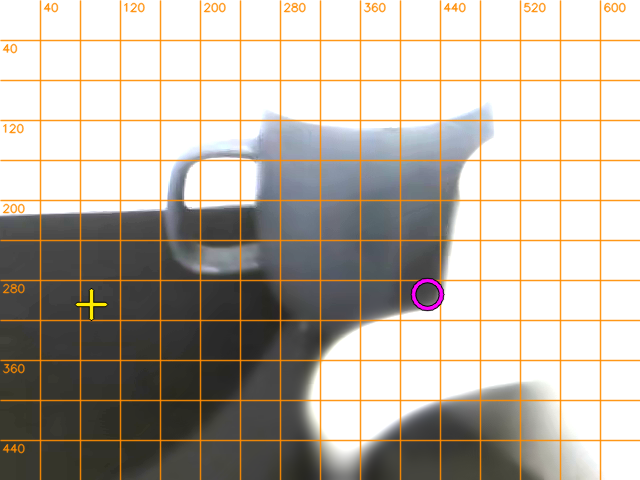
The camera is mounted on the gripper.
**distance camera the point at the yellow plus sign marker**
Roughly 7.9 inches from the viewpoint.

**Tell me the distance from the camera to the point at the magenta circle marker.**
It's roughly 6.2 inches from the lens.

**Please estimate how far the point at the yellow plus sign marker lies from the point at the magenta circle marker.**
I'd say 5.3 inches.

